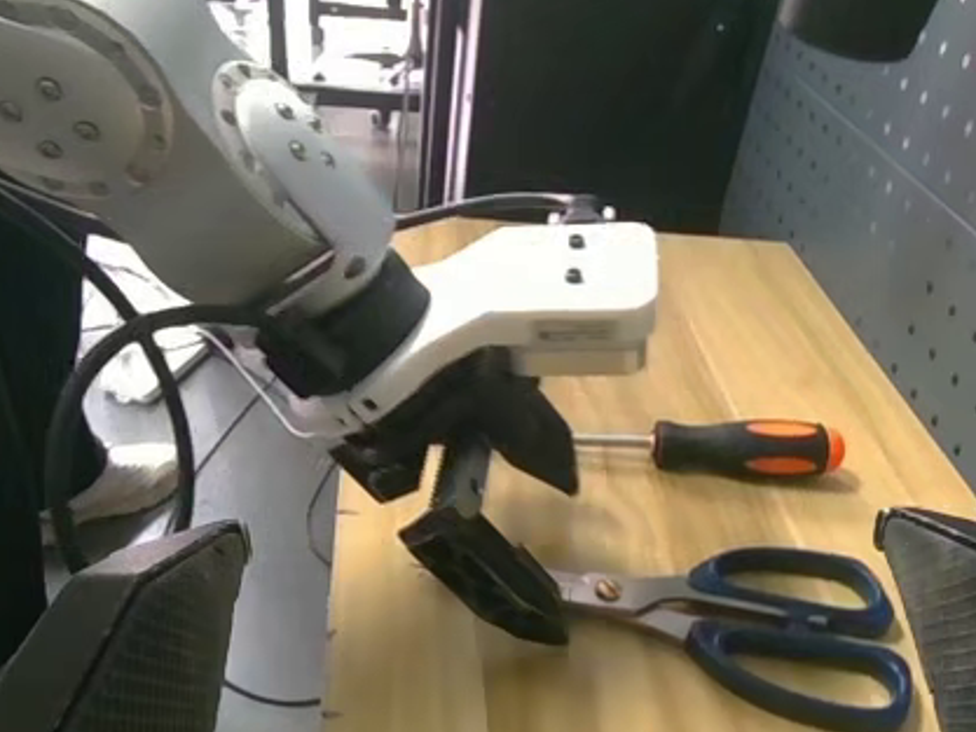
Suppose a robot drags the scissors a little to the right. Relative to the image, is that away from the centre or toward the centre?
Answer: away from the centre
Would you need to subtract from the handle's x-coordinate to reach the centre's x?
Answer: yes
Assuming grippers parked at each side edge of the image and the closer one picks things up, will the left gripper pick up the scissors?
Answer: no
To move the handle off the picture by the shortest route, should it be slid right or left?
Answer: right
